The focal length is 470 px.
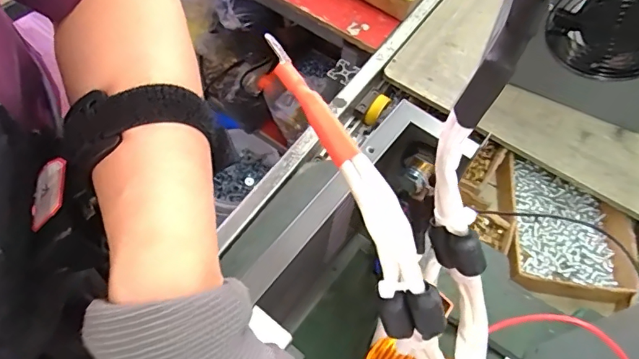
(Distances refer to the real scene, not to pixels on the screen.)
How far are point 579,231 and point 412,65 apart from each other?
0.32 meters

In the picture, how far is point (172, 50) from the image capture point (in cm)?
24.3

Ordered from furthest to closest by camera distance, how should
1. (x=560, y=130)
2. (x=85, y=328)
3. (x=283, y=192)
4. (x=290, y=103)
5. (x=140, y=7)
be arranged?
(x=290, y=103)
(x=560, y=130)
(x=283, y=192)
(x=140, y=7)
(x=85, y=328)

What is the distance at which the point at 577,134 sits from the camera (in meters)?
0.66

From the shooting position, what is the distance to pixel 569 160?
0.63 meters

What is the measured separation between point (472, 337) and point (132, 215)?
0.669 feet

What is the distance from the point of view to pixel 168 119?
0.21m

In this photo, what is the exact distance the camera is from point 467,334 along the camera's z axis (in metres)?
0.28

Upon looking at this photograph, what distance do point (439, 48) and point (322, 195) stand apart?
50.7 centimetres

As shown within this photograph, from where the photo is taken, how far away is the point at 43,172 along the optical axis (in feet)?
0.80

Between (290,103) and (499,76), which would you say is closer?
(499,76)

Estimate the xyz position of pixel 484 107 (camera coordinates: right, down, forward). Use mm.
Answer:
(66, -29, 189)

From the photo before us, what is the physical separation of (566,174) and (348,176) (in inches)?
20.15

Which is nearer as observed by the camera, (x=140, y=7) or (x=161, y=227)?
(x=161, y=227)

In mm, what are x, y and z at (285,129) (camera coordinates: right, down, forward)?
(-77, -115, 1055)

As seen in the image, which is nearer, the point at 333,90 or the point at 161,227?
the point at 161,227

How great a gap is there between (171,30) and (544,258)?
56.3 cm

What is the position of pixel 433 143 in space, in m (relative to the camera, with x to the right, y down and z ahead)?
(0.084, -0.027, 0.350)

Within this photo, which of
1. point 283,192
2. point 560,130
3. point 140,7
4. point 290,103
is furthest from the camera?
point 290,103

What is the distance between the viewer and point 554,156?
2.080 feet

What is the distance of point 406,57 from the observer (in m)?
0.70

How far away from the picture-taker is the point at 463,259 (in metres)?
0.24

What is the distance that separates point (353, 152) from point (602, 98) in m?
0.57
